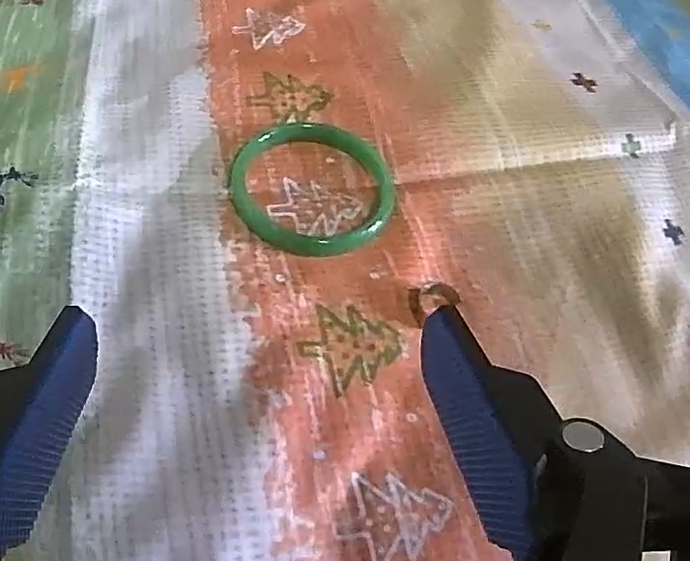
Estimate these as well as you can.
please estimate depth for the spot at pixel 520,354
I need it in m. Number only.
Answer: 0.242
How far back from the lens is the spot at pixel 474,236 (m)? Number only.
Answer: 0.270
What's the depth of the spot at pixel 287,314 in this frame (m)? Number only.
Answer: 0.232
